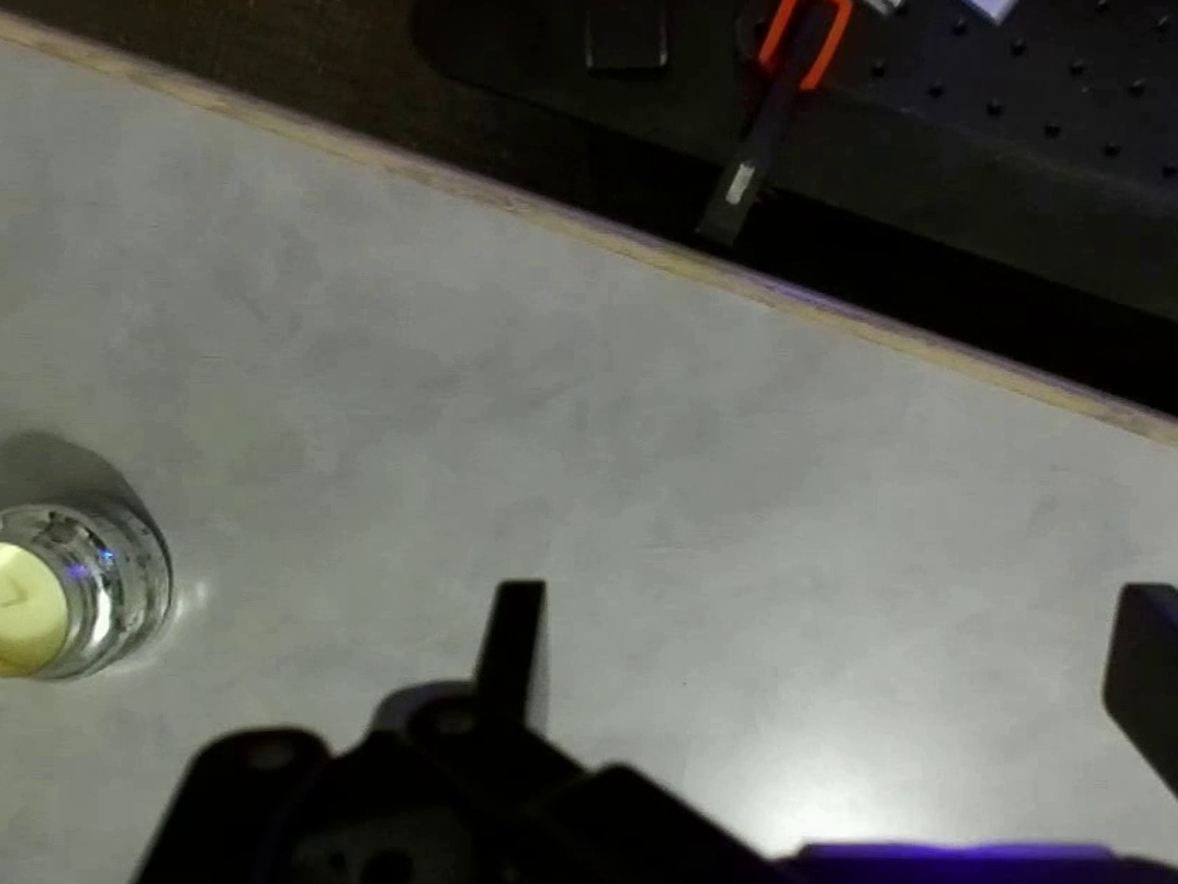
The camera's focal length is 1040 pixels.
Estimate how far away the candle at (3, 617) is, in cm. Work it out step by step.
True size ~ 5.6 cm
Edges: (3, 542), (3, 675)
Apparent size = 675 - 542 = 133 px
Distance from the camera = focal length * true size / apparent size = 1040 * 5.6 / 133 = 43.8 cm
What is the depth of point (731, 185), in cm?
41.3
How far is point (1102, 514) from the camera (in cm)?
43.3
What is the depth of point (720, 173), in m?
0.454
